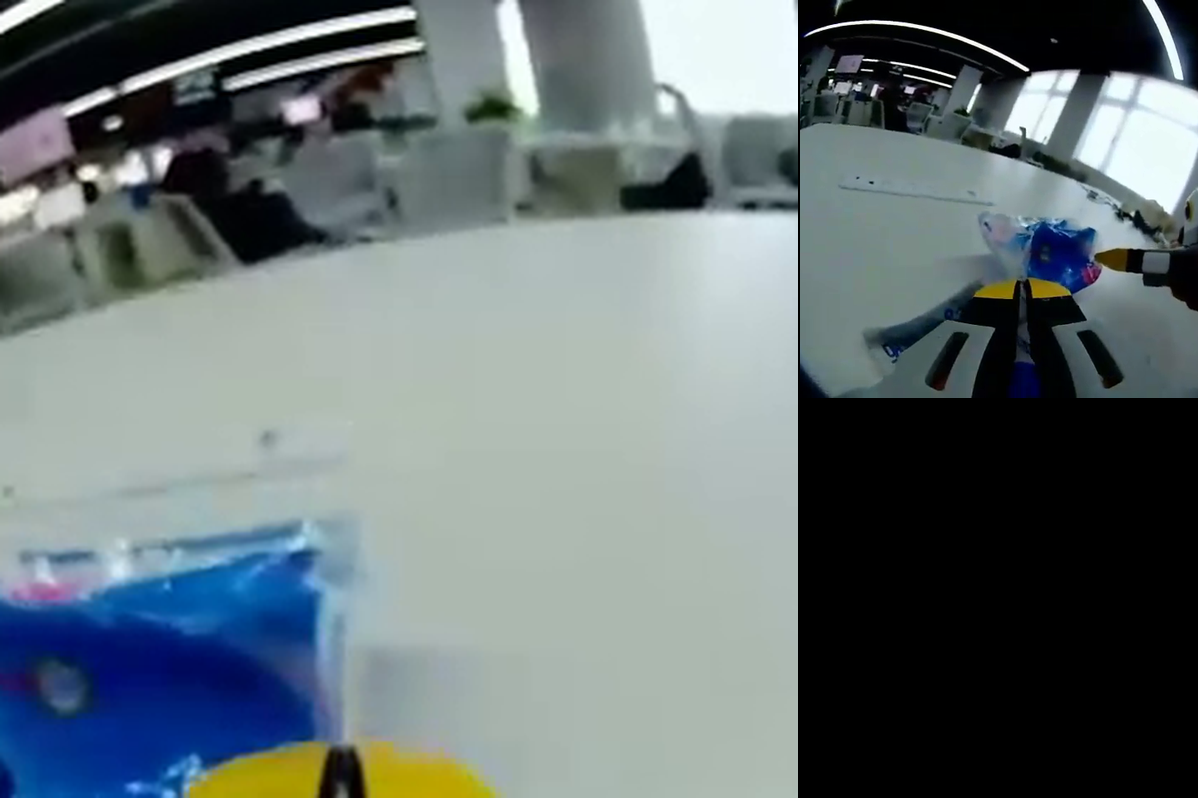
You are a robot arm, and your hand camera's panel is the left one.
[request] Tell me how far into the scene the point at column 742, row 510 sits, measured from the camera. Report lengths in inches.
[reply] around 9.0 inches
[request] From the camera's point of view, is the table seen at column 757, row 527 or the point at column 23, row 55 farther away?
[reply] the point at column 23, row 55
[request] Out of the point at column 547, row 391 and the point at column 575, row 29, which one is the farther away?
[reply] the point at column 575, row 29
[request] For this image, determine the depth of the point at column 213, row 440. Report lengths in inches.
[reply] around 14.3 inches
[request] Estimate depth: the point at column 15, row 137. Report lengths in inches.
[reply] around 107.8 inches
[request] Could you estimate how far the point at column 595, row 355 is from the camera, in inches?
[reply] around 15.3 inches
